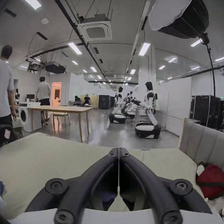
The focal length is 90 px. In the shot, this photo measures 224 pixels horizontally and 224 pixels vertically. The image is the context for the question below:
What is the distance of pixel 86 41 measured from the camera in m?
3.590

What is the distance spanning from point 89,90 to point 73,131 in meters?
6.920

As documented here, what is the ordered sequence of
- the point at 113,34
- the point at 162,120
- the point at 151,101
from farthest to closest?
the point at 113,34
the point at 162,120
the point at 151,101

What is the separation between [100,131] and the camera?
2798 millimetres

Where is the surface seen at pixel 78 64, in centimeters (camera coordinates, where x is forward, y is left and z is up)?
(807.8, 348.7, 482.8)

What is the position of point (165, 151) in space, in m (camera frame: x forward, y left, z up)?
(0.815, -0.578, -0.437)

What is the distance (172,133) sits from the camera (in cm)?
248.7

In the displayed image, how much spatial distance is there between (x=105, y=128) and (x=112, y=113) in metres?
0.899

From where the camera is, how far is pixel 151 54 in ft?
16.431

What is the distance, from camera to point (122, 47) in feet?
18.507

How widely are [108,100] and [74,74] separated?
3752mm

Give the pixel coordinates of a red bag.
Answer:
(212, 180)

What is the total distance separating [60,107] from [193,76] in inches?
356.02

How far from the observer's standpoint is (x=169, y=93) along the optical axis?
263.8 centimetres

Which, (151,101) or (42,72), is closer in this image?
(151,101)

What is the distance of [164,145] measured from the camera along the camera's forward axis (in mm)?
1775

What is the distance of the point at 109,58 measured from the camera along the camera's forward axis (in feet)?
24.826

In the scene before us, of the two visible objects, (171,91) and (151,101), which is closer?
(151,101)
